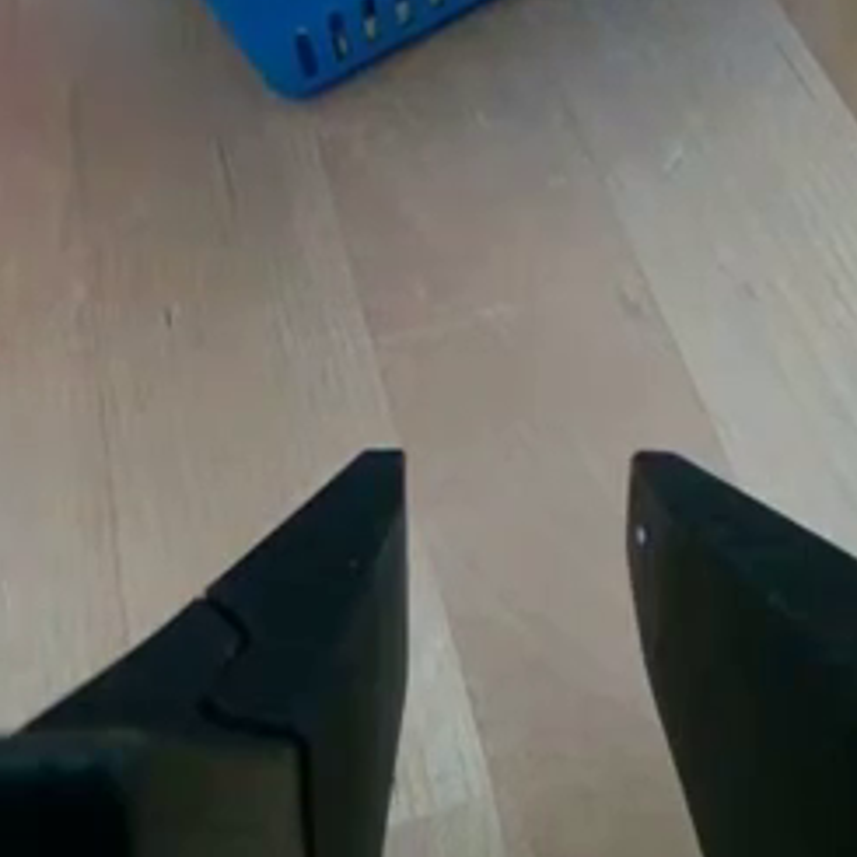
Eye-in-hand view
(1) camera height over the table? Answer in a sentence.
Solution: The camera is at 0.160 m.
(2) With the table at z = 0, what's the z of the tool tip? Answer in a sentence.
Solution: I'd estimate 0.058 m.
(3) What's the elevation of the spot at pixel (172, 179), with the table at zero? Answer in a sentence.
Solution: Its height is 0.000 m.
